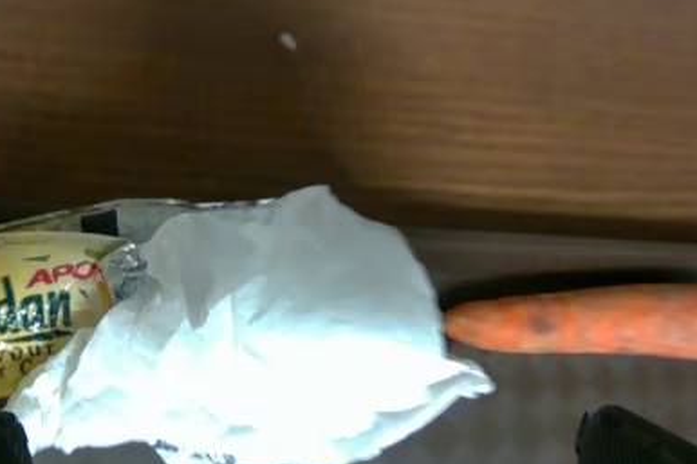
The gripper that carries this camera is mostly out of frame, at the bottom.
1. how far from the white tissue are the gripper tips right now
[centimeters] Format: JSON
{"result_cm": 5.6}
